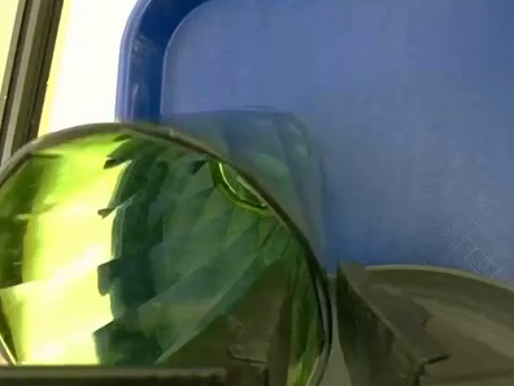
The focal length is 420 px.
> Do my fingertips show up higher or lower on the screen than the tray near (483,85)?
lower
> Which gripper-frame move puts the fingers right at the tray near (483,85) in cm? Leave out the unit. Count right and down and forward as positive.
[10.4, -3.9, 14.2]
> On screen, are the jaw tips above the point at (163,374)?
yes
